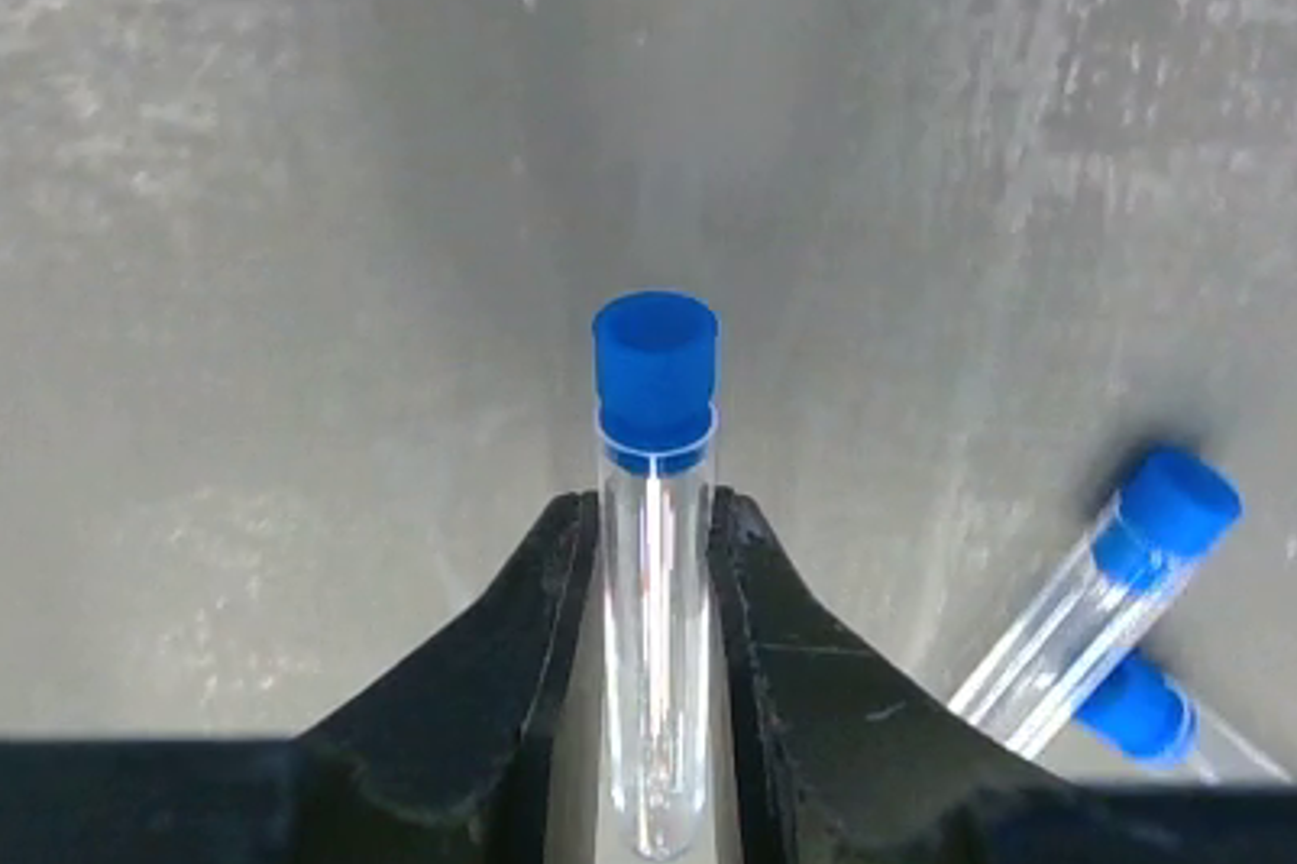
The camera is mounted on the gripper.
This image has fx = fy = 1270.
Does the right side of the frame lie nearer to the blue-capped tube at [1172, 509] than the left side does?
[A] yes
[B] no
[A]
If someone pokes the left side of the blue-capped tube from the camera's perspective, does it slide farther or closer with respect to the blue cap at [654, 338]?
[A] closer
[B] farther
[B]
